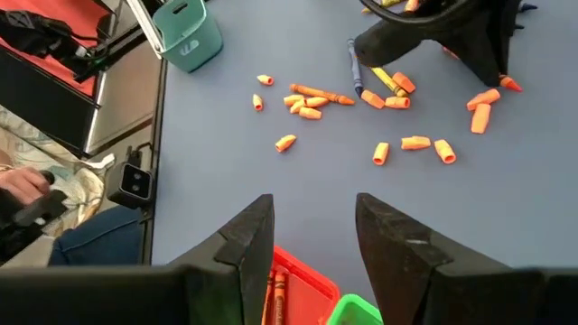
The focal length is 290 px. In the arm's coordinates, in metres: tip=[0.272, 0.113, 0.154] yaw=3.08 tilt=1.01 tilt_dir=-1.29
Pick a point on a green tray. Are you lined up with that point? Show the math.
Green tray: pixel (356, 311)
Going straight down, the gripper lands at: (397, 281)
Gap right in the picture ≈ -0.022 m
Gap up in the picture ≈ -0.024 m
Picture right, in the arm's axes = (cos(yaw), sin(yaw)) = (cos(3.08), sin(3.08)) = (-0.998, 0.062)
Picture up, in the arm's axes = (-sin(yaw), cos(yaw)) = (-0.062, -0.998)
Move = gap right * picture right + gap up * picture up = -0.022 * (-0.998, 0.062) + (-0.024) * (-0.062, -0.998) = (0.023, 0.023) m
Goal = tip + move = (0.272, 0.113) + (0.023, 0.023) = (0.295, 0.136) m
Length of the move = sqrt(0.023^2 + 0.023^2) = 0.033 m
Lined up (within 0.02 m)? 0.033 >= 0.02, so no
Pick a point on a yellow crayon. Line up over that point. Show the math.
Yellow crayon: pixel (386, 79)
Going straight down, the gripper lands at: (397, 281)
Gap right in the picture ≈ 0.028 m (as if seen from straight overhead; perspective puts the point's pixel left of the landing spot)
Gap up in the picture ≈ 0.198 m
Picture right, in the arm's axes = (cos(yaw), sin(yaw)) = (cos(3.08), sin(3.08)) = (-0.998, 0.062)
Picture up, in the arm's axes = (-sin(yaw), cos(yaw)) = (-0.062, -0.998)
Move = gap right * picture right + gap up * picture up = 0.028 * (-0.998, 0.062) + 0.198 * (-0.062, -0.998) = (-0.040, -0.196) m
Goal = tip + move = (0.272, 0.113) + (-0.040, -0.196) = (0.232, -0.083) m
Length of the move = sqrt((-0.040)^2 + (-0.196)^2) = 0.200 m
Already lined up (within 0.02 m)? 0.200 >= 0.02, so no
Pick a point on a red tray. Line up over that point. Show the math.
Red tray: pixel (312, 292)
Going straight down, the gripper lands at: (397, 281)
Gap right in the picture ≈ -0.071 m
Gap up in the picture ≈ -0.004 m
Picture right, in the arm's axes = (cos(yaw), sin(yaw)) = (cos(3.08), sin(3.08)) = (-0.998, 0.062)
Picture up, in the arm's axes = (-sin(yaw), cos(yaw)) = (-0.062, -0.998)
Move = gap right * picture right + gap up * picture up = -0.071 * (-0.998, 0.062) + (-0.004) * (-0.062, -0.998) = (0.071, 0.000) m
Goal = tip + move = (0.272, 0.113) + (0.071, 0.000) = (0.343, 0.113) m
Length of the move = sqrt(0.071^2 + 0.000^2) = 0.071 m
Already lined up (within 0.02 m)? 0.071 >= 0.02, so no
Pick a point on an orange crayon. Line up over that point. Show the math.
Orange crayon: pixel (298, 88)
Going straight down, the gripper lands at: (397, 281)
Gap right in the picture ≈ -0.074 m
Gap up in the picture ≈ 0.230 m
Picture right, in the arm's axes = (cos(yaw), sin(yaw)) = (cos(3.08), sin(3.08)) = (-0.998, 0.062)
Picture up, in the arm's axes = (-sin(yaw), cos(yaw)) = (-0.062, -0.998)
Move = gap right * picture right + gap up * picture up = -0.074 * (-0.998, 0.062) + 0.230 * (-0.062, -0.998) = (0.060, -0.234) m
Goal = tip + move = (0.272, 0.113) + (0.060, -0.234) = (0.332, -0.121) m
Length of the move = sqrt(0.060^2 + (-0.234)^2) = 0.242 m
Already lined up (within 0.02 m)? 0.242 >= 0.02, so no
